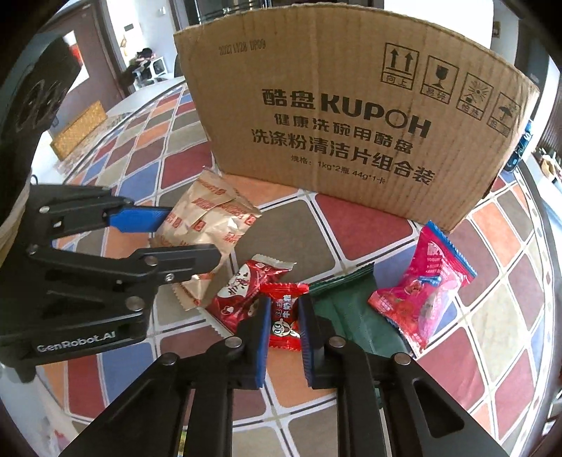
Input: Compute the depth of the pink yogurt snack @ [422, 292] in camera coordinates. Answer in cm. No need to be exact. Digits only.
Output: 10
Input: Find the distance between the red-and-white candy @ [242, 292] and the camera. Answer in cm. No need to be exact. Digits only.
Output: 12
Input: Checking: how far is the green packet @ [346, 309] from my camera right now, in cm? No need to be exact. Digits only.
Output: 12
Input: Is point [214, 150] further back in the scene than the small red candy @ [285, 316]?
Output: yes
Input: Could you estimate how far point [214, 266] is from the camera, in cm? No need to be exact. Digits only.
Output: 12
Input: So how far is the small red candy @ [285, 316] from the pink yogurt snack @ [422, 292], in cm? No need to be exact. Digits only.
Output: 8
